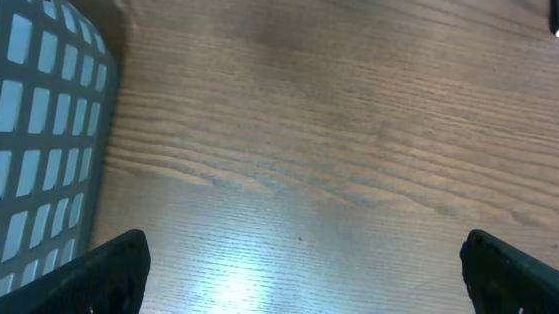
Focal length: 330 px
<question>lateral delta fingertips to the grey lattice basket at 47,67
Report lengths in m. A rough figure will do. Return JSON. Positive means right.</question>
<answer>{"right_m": -0.15}</answer>
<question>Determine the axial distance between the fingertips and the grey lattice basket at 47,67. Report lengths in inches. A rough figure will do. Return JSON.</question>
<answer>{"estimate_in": 5}</answer>
